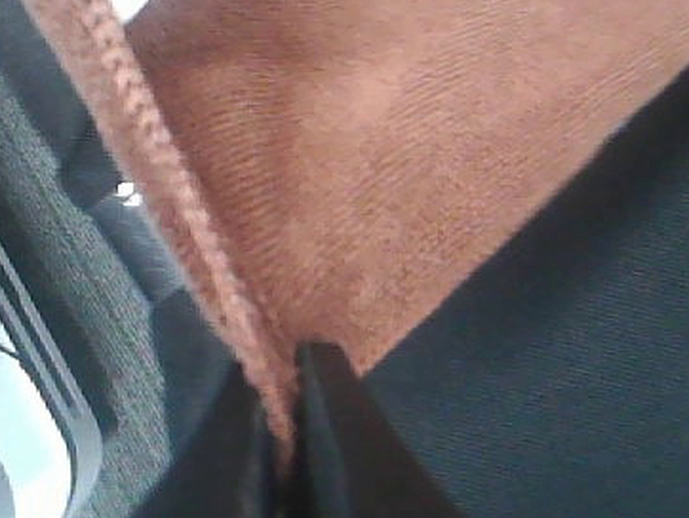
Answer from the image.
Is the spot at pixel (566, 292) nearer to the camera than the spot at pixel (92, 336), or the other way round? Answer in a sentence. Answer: When the spot at pixel (92, 336) and the spot at pixel (566, 292) are compared by distance to the camera, the closer is the spot at pixel (566, 292).
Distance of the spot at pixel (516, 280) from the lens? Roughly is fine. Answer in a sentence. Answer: Seen from the camera, the spot at pixel (516, 280) lies at a depth of 36 cm.
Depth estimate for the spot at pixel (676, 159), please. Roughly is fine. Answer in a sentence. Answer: The spot at pixel (676, 159) is at a depth of 37 cm.
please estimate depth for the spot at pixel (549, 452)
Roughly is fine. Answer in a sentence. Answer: From where the picture was taken, the spot at pixel (549, 452) is about 36 cm away.
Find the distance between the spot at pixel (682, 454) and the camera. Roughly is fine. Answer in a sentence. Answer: As far as I can tell, the spot at pixel (682, 454) is 36 cm from the camera.
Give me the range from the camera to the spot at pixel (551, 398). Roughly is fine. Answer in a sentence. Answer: The spot at pixel (551, 398) is at a depth of 36 cm.
